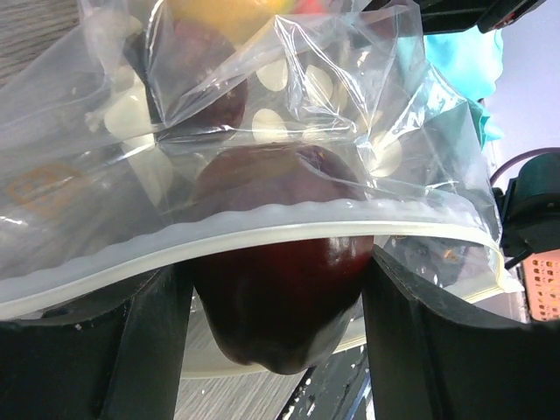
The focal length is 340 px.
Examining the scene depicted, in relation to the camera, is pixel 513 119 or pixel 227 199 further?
pixel 513 119

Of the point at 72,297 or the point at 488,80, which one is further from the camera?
the point at 488,80

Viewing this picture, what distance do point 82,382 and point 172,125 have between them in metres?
0.118

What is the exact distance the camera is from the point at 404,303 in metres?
0.084

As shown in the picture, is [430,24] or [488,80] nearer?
[430,24]

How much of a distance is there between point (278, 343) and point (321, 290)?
0.98 inches

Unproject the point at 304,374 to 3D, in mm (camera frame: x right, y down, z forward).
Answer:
(16, 109, 227)

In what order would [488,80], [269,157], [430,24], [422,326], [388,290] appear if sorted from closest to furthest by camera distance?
[422,326]
[388,290]
[269,157]
[430,24]
[488,80]

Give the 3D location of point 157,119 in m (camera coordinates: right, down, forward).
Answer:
(-0.055, -0.041, 0.153)

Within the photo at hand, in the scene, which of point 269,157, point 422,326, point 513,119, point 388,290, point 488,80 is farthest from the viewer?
point 513,119

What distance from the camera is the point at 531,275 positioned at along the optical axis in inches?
28.74

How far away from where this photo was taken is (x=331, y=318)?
0.379ft

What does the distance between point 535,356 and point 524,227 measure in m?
0.306

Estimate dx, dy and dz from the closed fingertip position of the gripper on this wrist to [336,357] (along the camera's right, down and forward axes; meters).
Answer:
(0.043, 0.090, 0.101)

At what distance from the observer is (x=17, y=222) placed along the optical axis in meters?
0.120

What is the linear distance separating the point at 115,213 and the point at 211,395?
104 millimetres

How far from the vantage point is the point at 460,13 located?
0.684ft

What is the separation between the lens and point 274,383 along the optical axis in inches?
8.12

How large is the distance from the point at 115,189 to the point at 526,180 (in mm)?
340

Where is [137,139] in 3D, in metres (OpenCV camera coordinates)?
(-0.063, -0.032, 0.150)

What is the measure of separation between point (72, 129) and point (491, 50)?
0.458 m

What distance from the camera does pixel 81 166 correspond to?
13.7 centimetres

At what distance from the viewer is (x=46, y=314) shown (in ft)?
0.235

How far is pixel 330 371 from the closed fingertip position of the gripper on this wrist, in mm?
142

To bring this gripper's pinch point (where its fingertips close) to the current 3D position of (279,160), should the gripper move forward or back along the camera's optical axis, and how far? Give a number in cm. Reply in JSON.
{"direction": "back", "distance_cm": 3.3}

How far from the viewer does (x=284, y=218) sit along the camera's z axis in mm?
100

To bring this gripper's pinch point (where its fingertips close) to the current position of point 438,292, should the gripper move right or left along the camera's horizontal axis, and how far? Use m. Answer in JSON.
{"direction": "right", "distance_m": 0.045}
